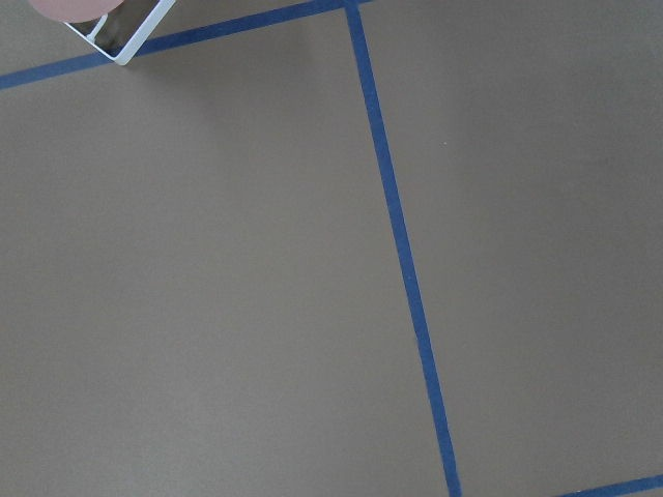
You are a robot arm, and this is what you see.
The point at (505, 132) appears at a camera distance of 34.8 centimetres.
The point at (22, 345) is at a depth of 36.4 centimetres.
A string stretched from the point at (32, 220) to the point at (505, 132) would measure 35.3 centimetres.
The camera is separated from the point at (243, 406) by 36.5 centimetres.
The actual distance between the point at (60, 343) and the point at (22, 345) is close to 3.0 centimetres.
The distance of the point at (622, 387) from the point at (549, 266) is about 10.7 centimetres.
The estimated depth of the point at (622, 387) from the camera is 35.9 centimetres.
